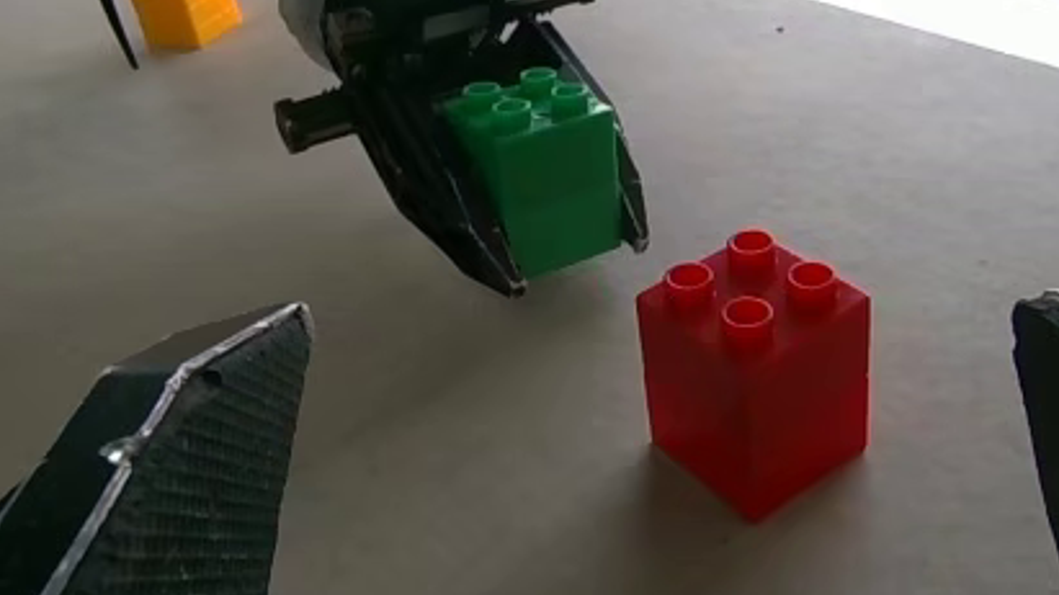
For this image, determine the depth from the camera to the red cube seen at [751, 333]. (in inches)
About 6.7 in.
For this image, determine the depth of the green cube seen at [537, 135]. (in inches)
About 9.0 in.
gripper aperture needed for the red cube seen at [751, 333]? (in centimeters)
About 4.1 cm.
